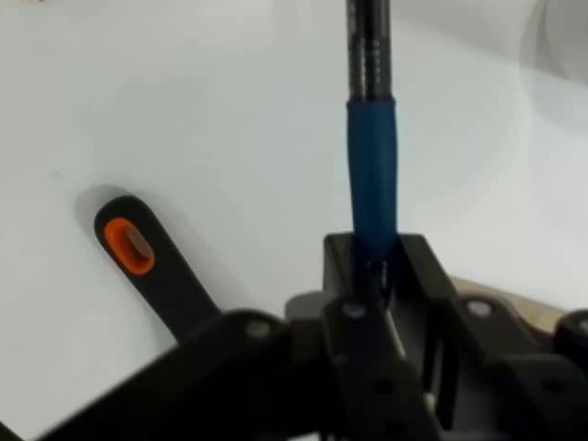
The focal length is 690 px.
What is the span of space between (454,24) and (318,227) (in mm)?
139

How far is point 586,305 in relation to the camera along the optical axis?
17.15 inches

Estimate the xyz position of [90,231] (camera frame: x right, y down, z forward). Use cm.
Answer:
(-12.7, 0.7, 42.1)

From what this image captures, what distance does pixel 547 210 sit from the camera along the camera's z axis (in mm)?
416

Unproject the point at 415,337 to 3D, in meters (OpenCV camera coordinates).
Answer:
(0.025, 0.025, 0.148)

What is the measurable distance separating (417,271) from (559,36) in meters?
0.258

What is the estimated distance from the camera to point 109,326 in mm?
443

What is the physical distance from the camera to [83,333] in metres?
0.444

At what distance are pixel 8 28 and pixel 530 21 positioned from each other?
290 mm

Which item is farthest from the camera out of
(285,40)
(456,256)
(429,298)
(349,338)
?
(456,256)

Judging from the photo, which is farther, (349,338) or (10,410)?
(10,410)

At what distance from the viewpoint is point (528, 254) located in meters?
0.425

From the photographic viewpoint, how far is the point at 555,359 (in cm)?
10.8

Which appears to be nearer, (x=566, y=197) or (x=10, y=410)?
(x=566, y=197)

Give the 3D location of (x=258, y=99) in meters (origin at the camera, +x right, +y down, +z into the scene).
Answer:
(-0.021, -0.070, 0.394)

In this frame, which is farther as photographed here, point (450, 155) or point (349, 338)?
point (450, 155)

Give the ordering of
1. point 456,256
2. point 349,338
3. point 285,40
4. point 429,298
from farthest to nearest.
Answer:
point 456,256, point 285,40, point 429,298, point 349,338

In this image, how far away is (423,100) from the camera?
394 millimetres

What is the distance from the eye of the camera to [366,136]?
16.1 cm

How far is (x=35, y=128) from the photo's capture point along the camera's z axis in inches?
15.70

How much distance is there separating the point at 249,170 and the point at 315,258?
0.069 m

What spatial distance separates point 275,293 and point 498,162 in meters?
0.155

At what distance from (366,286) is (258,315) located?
2.9 cm
